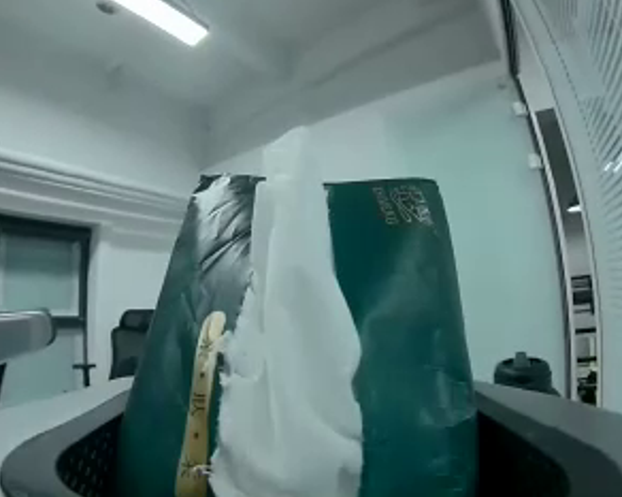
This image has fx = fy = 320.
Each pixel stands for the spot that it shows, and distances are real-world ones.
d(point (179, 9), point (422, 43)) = 1.8m.
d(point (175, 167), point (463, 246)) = 3.0m.
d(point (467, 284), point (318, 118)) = 1.9m.
